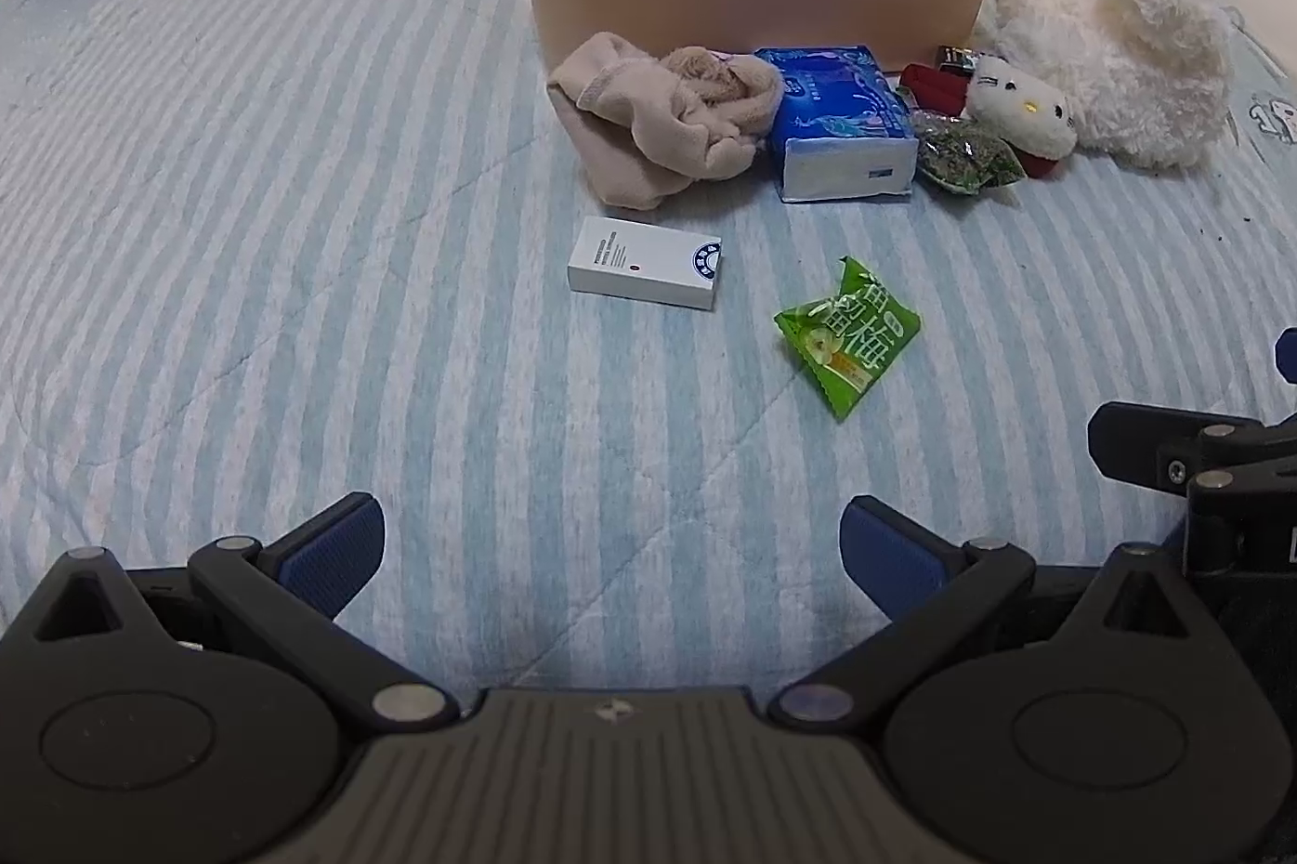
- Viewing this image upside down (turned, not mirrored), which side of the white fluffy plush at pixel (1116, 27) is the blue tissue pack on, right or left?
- Right
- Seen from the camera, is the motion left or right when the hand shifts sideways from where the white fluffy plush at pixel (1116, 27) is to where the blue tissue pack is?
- Left
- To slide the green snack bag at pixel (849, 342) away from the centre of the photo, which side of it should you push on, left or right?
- Left
